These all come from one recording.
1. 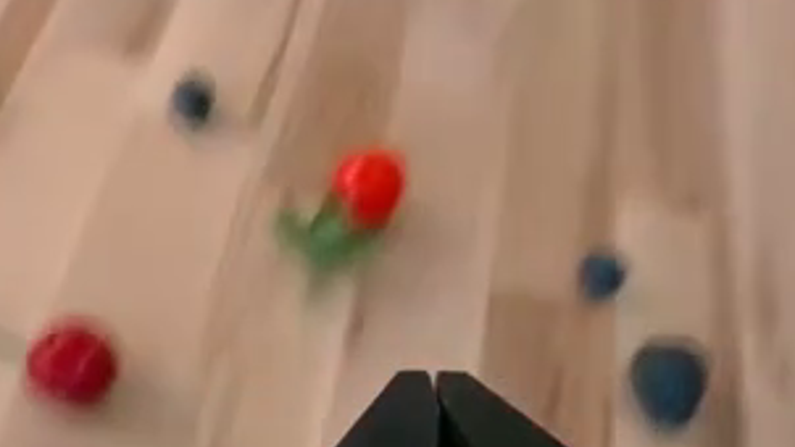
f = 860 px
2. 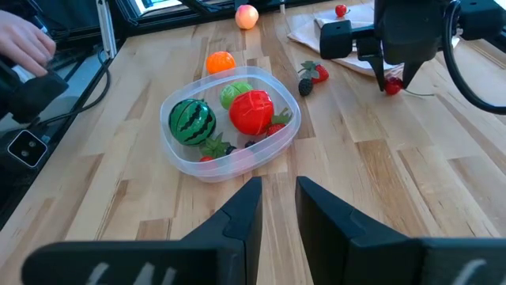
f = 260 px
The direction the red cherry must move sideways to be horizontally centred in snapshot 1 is right.
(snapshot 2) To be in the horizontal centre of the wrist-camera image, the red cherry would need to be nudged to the left.
